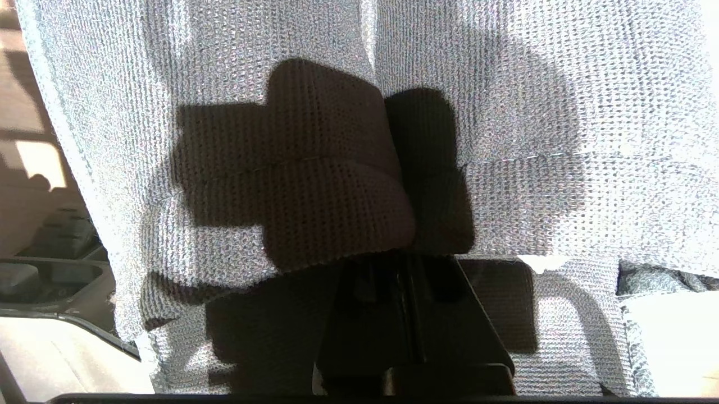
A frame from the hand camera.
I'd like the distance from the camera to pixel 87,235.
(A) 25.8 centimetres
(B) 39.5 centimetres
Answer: B
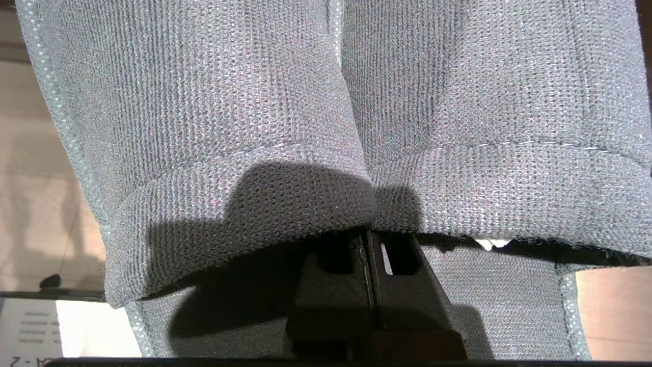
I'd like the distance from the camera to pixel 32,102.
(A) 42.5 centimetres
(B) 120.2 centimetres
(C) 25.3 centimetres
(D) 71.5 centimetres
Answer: D
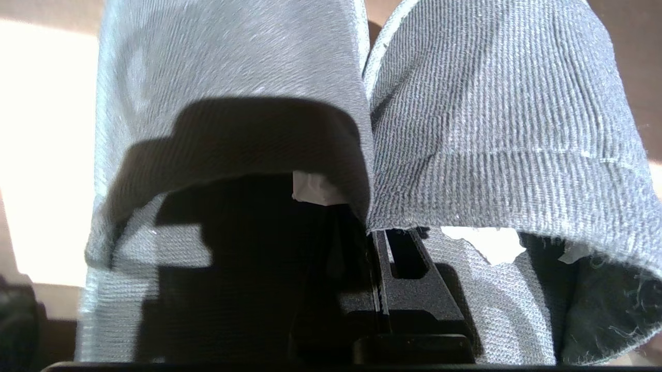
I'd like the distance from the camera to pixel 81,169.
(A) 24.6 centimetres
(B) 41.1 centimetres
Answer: B
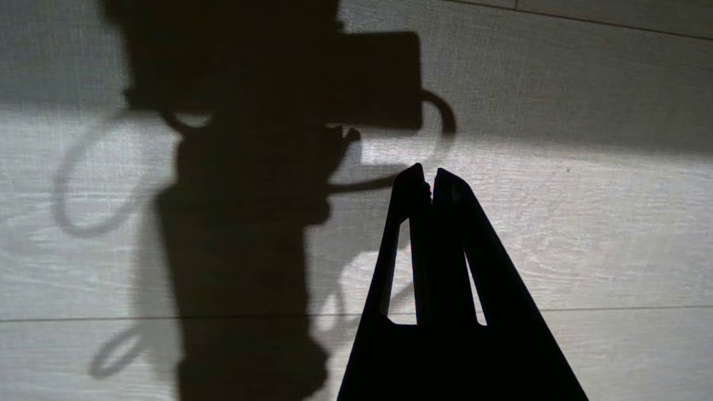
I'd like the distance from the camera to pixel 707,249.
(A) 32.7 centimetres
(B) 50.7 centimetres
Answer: A
